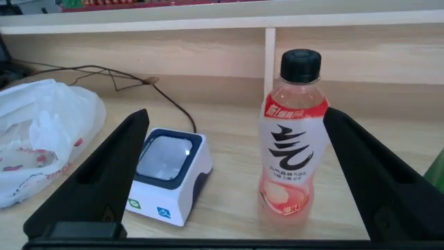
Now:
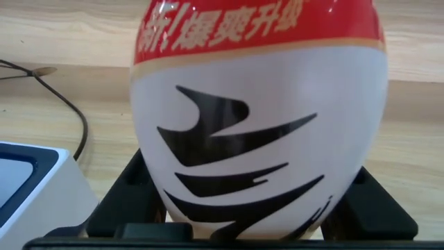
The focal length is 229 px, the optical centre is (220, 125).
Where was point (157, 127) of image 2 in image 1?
[272, 129]
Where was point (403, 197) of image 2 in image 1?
hidden
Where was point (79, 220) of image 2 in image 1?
[208, 171]
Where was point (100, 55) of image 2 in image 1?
[189, 67]
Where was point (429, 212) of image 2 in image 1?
hidden
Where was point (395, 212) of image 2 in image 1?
on the gripper
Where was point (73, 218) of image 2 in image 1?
[207, 169]
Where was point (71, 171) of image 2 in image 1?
[206, 146]
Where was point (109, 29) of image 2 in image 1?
[196, 49]
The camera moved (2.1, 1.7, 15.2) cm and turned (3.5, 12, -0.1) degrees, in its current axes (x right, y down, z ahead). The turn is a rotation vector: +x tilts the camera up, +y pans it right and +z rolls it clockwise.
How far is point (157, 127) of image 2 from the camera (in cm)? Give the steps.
Match in image 1: (272, 129)
Lens distortion: small
Corrected for the turn = (272, 129) rotated by (-3.5, -12, 0.1) degrees = (223, 143)
Shift in x = 223 - 157 = 66 px
Pixels from centre = 223 - 220 = 3 px
Depth = (focal length * move right - pixels from centre * move ahead) / shift = (229 * 2.1 - 3 * 15.2) / 66 = (480.9 - 45.6) / 66 = 435.3 / 66 = 6.6 cm
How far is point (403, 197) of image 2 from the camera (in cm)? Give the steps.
Match in image 1: hidden, so can't triangulate
Depth by eye: about 21.8 cm
